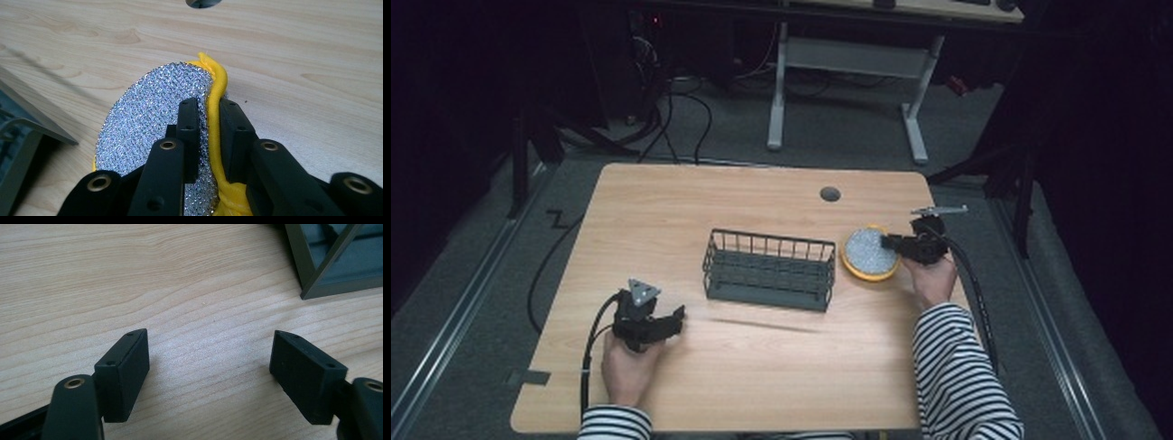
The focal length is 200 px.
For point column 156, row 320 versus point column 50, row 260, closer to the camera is point column 156, row 320.
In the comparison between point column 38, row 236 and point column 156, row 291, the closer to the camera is point column 156, row 291.
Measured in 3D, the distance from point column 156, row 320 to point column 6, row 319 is 0.096 m.
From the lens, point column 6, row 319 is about 0.124 m away.
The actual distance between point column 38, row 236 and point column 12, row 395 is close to 0.131 m.
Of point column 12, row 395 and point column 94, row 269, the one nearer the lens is point column 12, row 395.
